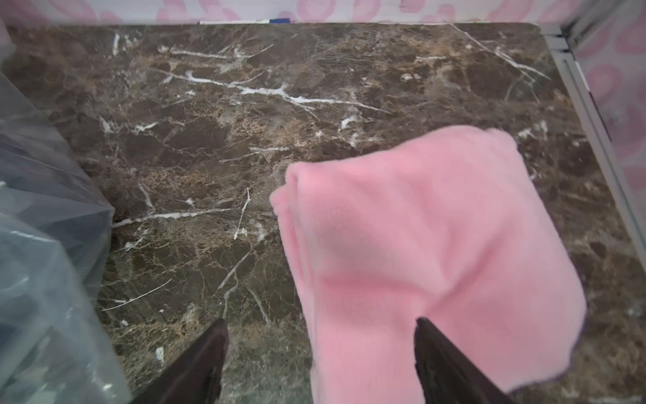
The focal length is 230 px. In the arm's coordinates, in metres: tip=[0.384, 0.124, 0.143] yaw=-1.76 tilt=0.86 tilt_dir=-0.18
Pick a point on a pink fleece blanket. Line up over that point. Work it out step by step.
Pink fleece blanket: pixel (418, 229)
Spot straight below the gripper: (323, 320)
Error right in the image ≈ 0.076 m
Error up in the image ≈ 0.062 m
Image right, in the arm's axes = (cos(yaw), sin(yaw)) = (cos(-1.76), sin(-1.76)) = (-0.188, -0.982)
Image up, in the arm's axes = (-sin(yaw), cos(yaw)) = (0.982, -0.188)
Move = error right · image right + error up · image up = 0.076 · (-0.188, -0.982) + 0.062 · (0.982, -0.188) = (0.047, -0.086) m
Target = tip + move = (0.384, 0.124) + (0.047, -0.086) = (0.431, 0.038) m
Length of the move = √(0.047² + (-0.086)²) = 0.098 m
Already lined up (within 0.02 m)? 0.098 ≥ 0.02, so no
